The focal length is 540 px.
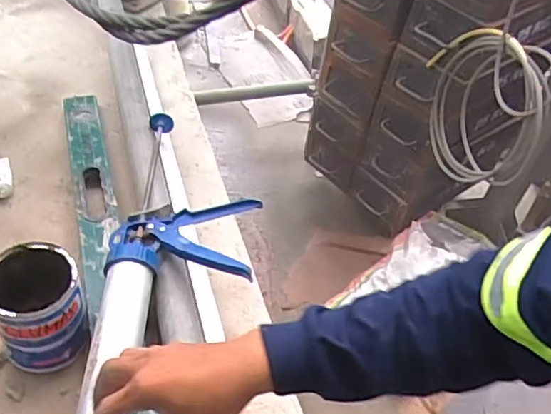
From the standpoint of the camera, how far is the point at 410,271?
146.7cm

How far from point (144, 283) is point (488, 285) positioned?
387 millimetres

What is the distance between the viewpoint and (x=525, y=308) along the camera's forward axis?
0.321 meters

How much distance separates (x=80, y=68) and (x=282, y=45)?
1.713m

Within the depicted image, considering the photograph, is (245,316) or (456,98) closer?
(245,316)

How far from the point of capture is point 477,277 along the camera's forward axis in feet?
1.314

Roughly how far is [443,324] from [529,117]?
809 millimetres

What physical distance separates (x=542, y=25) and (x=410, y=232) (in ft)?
2.074

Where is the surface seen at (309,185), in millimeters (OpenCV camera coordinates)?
(122, -78, 1943)

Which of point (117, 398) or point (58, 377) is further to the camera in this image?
point (58, 377)

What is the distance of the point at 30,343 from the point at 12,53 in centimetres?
78.3

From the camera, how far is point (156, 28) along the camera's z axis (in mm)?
325

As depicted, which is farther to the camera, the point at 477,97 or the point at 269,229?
the point at 269,229

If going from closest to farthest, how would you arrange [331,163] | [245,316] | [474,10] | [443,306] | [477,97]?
[443,306], [245,316], [474,10], [477,97], [331,163]

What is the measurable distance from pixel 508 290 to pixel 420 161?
1.225m

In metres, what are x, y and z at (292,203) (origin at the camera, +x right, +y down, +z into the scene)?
(0.060, -0.011, 1.917)

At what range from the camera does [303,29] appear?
2598 millimetres

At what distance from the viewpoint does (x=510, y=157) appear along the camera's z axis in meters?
1.162

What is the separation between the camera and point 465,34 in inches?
48.85

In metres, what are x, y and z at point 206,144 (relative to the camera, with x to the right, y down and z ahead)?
(-0.122, -0.110, 0.947)

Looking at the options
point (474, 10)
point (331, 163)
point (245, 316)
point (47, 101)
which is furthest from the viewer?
point (331, 163)

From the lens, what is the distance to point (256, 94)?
2131 mm

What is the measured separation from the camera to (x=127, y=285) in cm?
61.9
